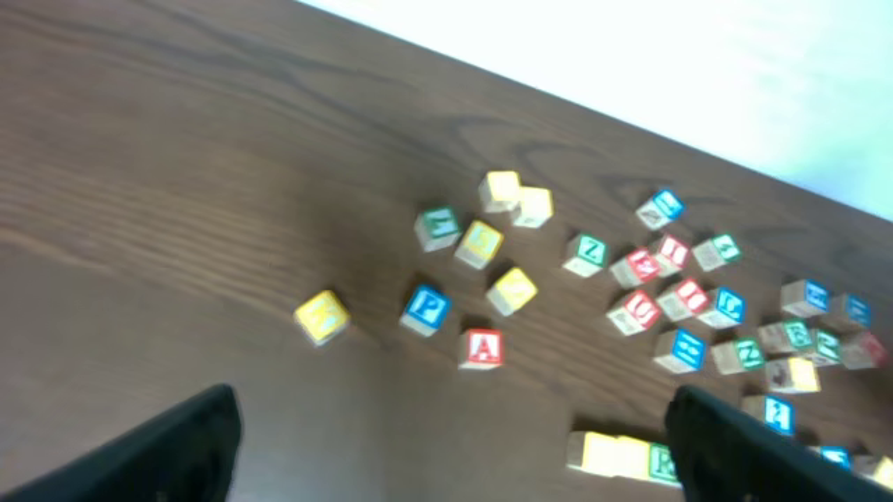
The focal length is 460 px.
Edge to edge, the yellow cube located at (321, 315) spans 3.5 centimeters.
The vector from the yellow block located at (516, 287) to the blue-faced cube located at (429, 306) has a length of 8.4 centimeters.
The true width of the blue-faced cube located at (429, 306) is 3.3 centimeters.
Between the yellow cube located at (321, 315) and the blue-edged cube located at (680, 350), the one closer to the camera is the yellow cube.
